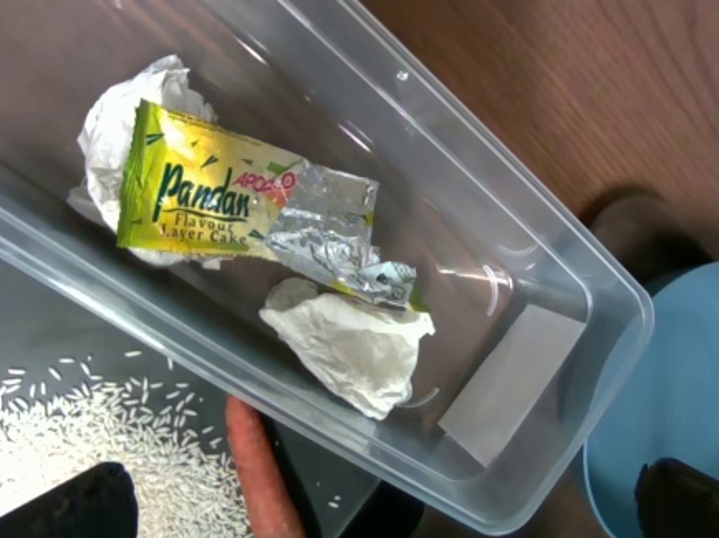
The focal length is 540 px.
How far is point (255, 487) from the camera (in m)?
0.279
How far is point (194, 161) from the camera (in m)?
0.217
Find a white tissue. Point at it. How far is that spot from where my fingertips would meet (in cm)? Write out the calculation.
Where the fingertips would meet: at (377, 489), depth ≈ 9.5 cm
White tissue: at (352, 338), depth ≈ 26.2 cm
Ahead = object depth - fingertip depth = 26.2 - 9.5 = 16.7 cm
Right of the fingertips ≈ -1.4 cm
Down from the fingertips ≈ -1.5 cm
Straight-line distance = √(ahead² + right² + down²) = √(16.7² + (-1.4)² + (-1.5)²) = 16.8 cm
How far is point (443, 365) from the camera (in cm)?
32.7
